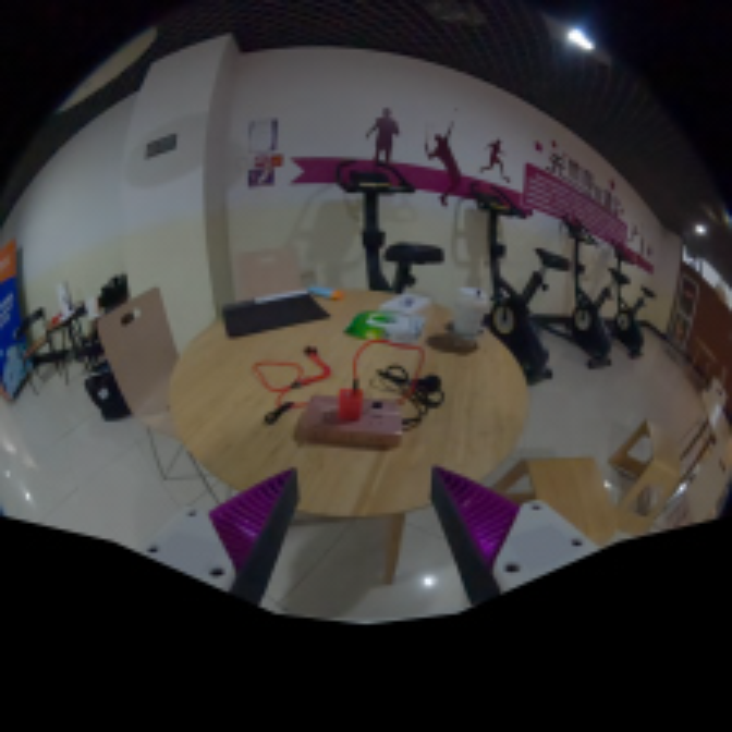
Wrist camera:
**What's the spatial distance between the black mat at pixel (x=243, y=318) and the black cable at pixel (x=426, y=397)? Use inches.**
23.8 inches.

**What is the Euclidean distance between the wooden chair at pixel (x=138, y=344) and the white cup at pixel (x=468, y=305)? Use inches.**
47.8 inches.

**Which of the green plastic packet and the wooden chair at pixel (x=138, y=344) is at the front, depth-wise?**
The green plastic packet.

